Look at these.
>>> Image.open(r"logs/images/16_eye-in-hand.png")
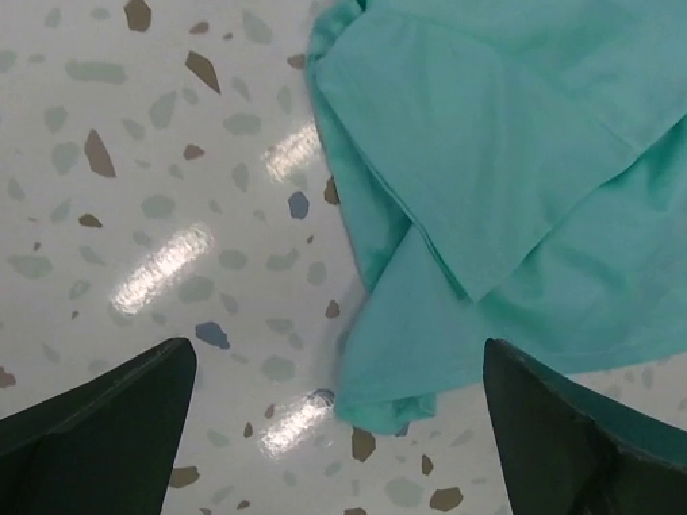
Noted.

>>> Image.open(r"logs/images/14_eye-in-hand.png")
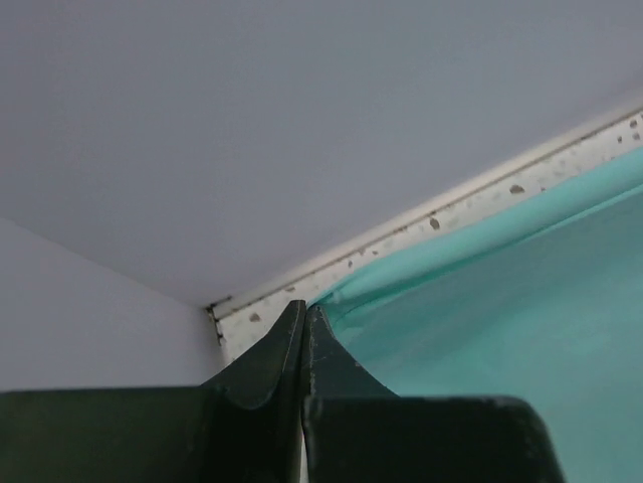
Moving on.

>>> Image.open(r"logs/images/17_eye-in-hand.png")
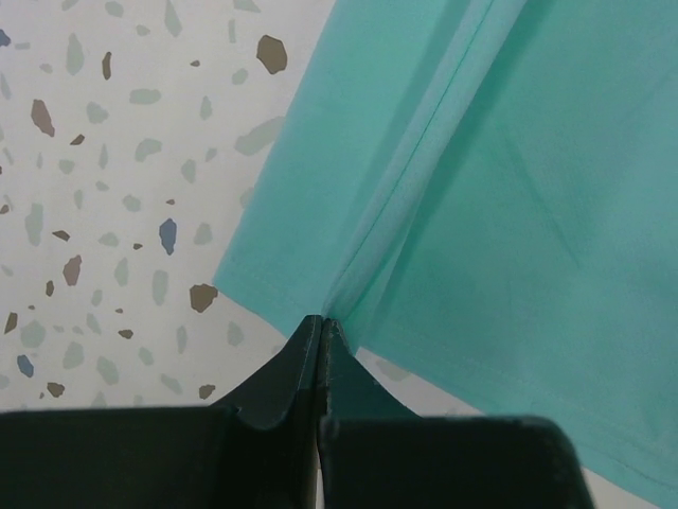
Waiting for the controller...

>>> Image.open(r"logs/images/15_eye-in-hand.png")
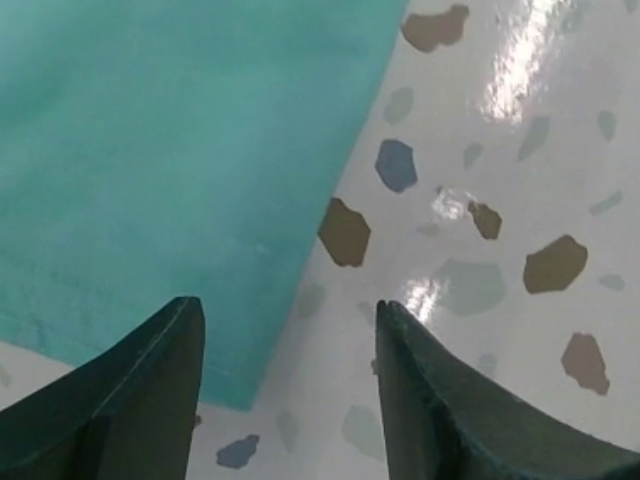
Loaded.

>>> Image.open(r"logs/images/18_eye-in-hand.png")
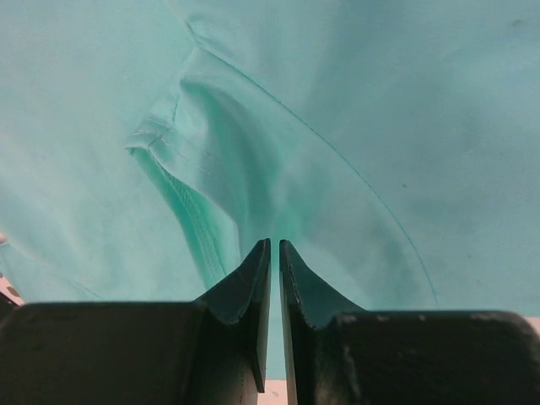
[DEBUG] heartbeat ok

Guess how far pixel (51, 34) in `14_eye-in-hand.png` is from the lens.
About 283 millimeters.
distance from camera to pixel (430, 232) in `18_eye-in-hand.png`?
I'd say 171 millimeters.
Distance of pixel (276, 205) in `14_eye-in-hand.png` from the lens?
Somewhere near 521 millimeters.
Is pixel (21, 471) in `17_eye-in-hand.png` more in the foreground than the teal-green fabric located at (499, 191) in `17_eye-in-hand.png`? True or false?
true
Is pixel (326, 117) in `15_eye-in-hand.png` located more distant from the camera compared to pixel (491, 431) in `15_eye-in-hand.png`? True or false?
true
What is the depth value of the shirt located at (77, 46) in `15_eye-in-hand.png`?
The camera is 188 millimeters from the shirt located at (77, 46) in `15_eye-in-hand.png`.
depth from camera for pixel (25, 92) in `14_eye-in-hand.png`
Estimated at 307 millimeters.
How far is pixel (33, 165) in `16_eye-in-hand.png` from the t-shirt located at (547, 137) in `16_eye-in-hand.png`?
approx 287 millimeters
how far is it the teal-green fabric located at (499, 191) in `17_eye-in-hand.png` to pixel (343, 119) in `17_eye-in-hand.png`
Around 79 millimeters.
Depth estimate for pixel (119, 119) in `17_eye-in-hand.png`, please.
About 224 millimeters from the camera.
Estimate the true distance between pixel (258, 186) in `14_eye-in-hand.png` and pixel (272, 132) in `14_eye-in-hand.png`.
~82 millimeters
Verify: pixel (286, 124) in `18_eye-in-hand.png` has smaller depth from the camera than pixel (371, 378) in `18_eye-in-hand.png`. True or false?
false
